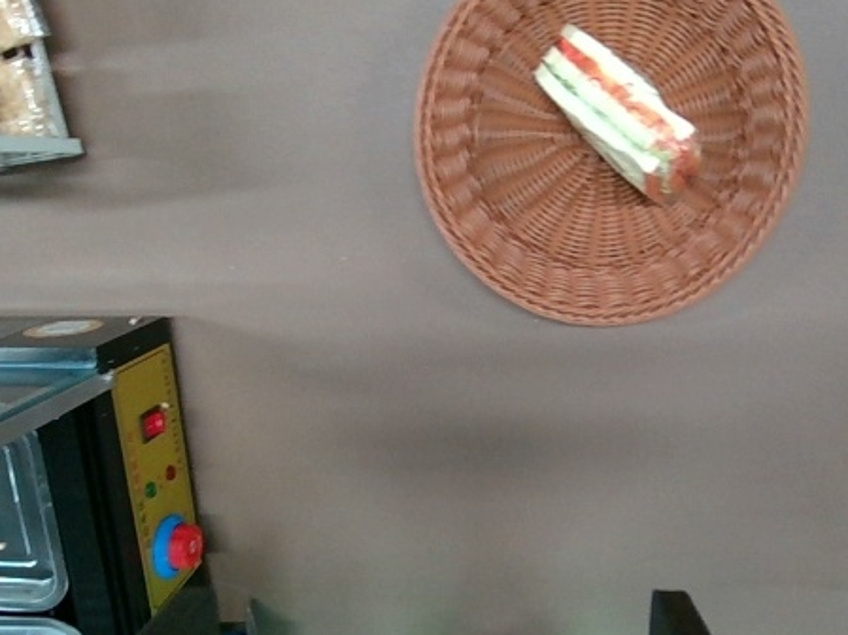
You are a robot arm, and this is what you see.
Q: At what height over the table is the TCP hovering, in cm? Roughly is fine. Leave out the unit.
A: 50
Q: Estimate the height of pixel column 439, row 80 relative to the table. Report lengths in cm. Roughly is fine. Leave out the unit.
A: 5
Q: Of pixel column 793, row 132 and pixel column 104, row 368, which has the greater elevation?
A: pixel column 104, row 368
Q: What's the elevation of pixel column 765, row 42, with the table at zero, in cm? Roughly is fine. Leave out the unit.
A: 4
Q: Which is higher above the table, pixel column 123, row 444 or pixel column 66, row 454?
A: pixel column 66, row 454
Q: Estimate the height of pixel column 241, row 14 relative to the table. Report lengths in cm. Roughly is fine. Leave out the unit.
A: 0
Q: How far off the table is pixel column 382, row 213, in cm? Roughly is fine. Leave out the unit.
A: 0
